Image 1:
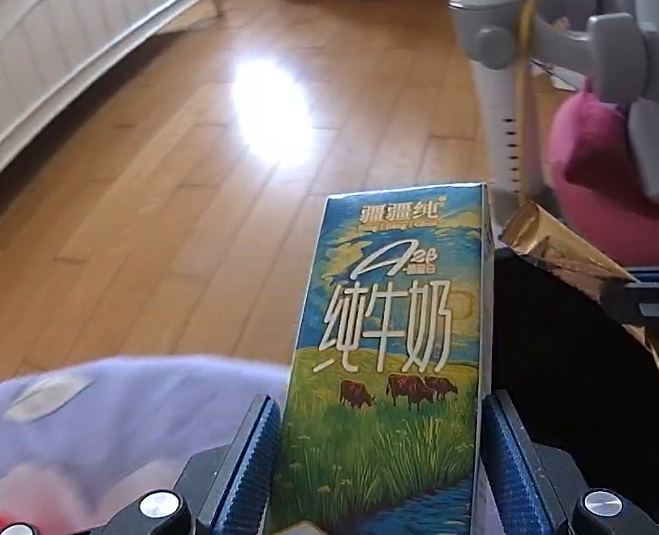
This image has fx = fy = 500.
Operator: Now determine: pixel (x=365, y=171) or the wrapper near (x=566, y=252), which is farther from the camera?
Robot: pixel (x=365, y=171)
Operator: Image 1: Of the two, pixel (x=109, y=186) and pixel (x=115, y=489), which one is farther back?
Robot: pixel (x=109, y=186)
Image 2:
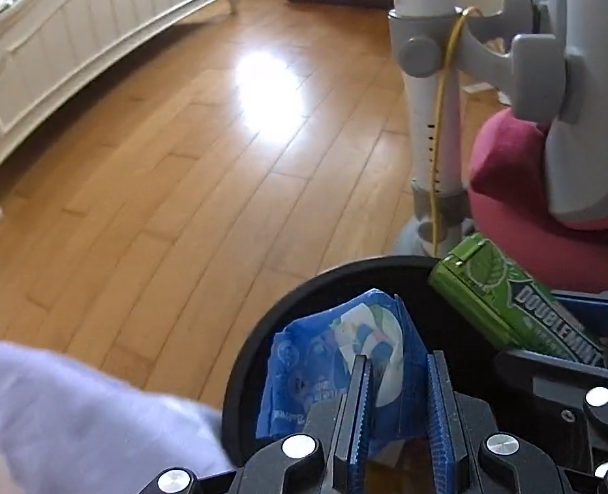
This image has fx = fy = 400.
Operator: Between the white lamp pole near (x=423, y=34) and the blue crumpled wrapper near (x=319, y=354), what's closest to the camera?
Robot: the blue crumpled wrapper
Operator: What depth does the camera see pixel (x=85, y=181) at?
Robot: 120.2 centimetres
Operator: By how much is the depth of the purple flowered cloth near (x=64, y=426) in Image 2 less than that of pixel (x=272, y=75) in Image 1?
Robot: 156.8 centimetres
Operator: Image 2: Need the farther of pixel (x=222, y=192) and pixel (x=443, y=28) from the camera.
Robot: pixel (x=222, y=192)
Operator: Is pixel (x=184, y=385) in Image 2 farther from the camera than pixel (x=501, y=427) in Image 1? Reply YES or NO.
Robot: YES
